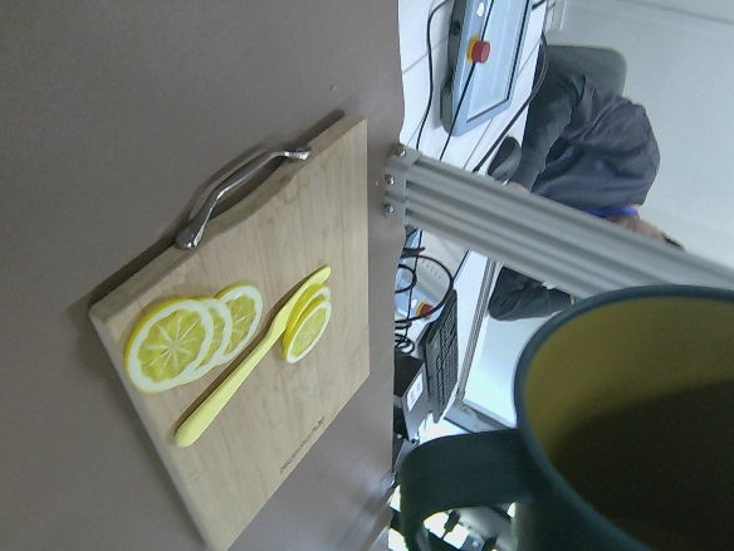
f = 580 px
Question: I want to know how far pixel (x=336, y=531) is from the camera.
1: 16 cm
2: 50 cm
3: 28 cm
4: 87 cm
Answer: 4

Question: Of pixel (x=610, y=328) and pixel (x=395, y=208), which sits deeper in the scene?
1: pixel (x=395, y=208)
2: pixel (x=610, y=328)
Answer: 1

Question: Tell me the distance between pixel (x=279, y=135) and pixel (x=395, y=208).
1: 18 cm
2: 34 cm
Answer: 1

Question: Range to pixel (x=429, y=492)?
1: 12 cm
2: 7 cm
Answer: 1

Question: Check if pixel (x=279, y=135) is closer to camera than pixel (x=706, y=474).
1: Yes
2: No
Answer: 2

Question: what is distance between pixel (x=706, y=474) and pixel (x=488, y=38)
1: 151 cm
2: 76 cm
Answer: 2

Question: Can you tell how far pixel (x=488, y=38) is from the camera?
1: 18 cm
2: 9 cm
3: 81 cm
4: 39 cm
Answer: 3

